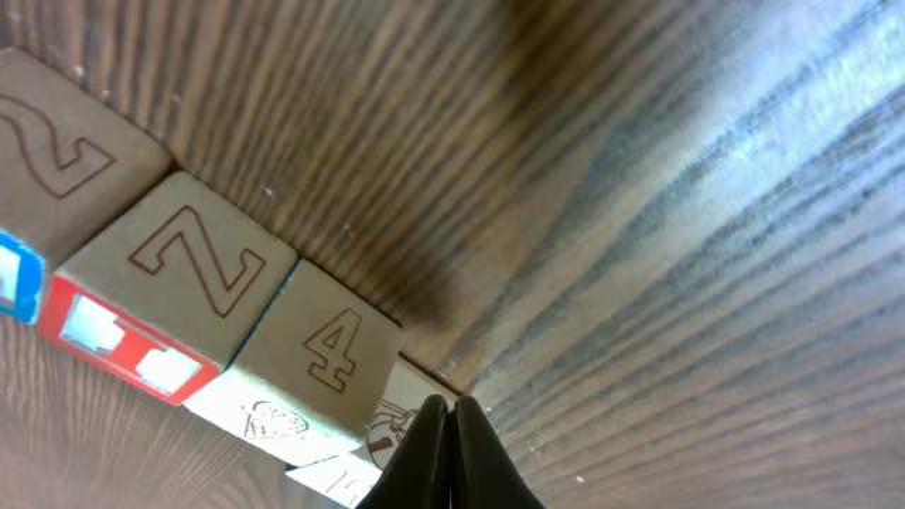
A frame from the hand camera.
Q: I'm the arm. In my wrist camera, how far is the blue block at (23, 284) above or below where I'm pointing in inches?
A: 1.4 inches up
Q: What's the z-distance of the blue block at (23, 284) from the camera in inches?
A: 3.0 inches
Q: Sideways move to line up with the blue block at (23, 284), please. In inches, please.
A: 2.8 inches to the left
